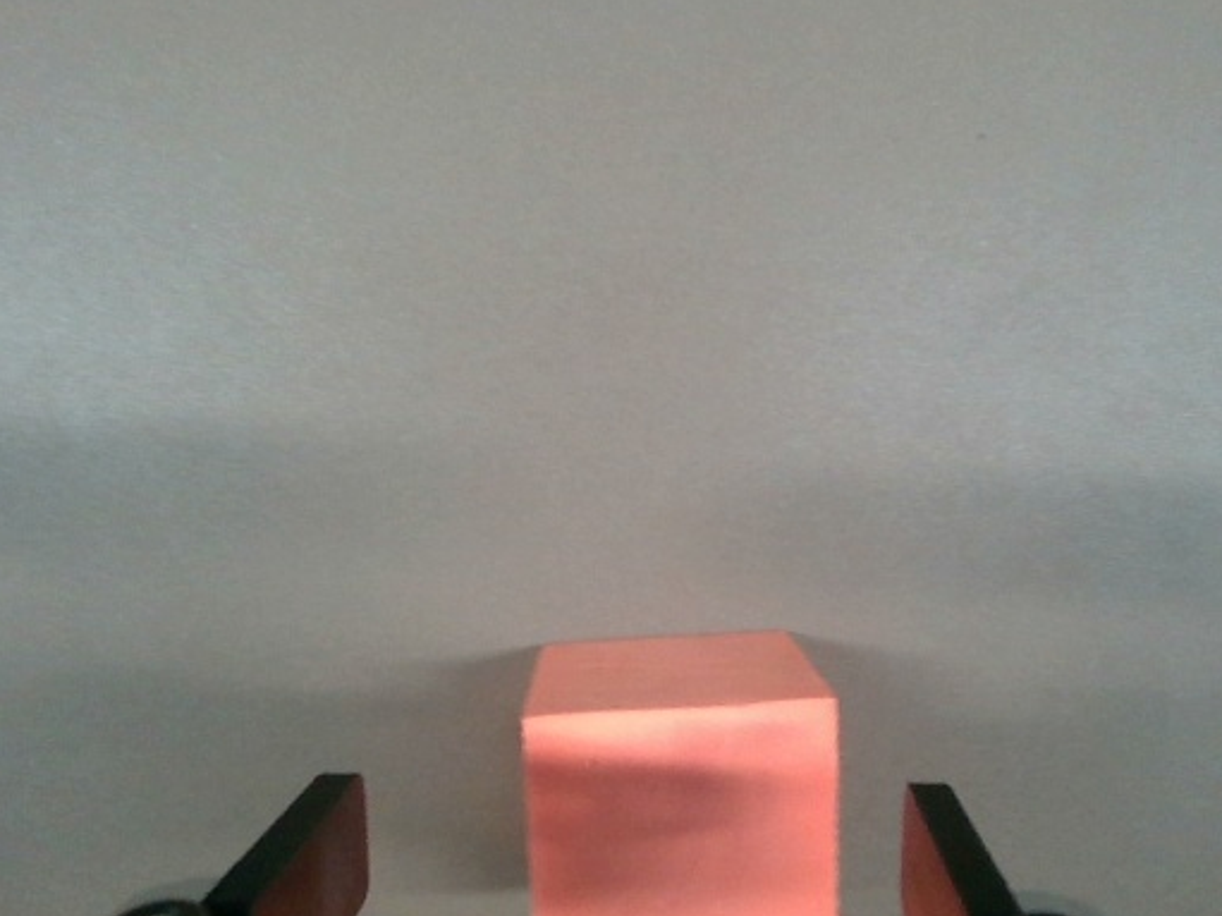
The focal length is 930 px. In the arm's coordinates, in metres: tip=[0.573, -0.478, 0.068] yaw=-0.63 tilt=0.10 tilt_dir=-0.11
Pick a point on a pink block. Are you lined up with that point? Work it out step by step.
Pink block: at (682, 754)
Spot straight below the gripper: (634, 802)
Gap right in the image ≈ 0.010 m
Gap up in the image ≈ 0.008 m
Image right, in the arm's axes = (cos(yaw), sin(yaw)) = (cos(-0.63), sin(-0.63)) = (0.808, -0.589)
Image up, in the arm's axes = (-sin(yaw), cos(yaw)) = (0.589, 0.808)
Move = gap right × image right + gap up × image up = 0.010 × (0.808, -0.589) + 0.008 × (0.589, 0.808) = (0.013, 0.001) m
Goal = tip + move = (0.573, -0.478) + (0.013, 0.001) = (0.586, -0.477) m
Distance to move = √(0.013² + 0.001²) = 0.013 m
Lined up (within 0.02 m)? 0.013 < 0.02, so yes
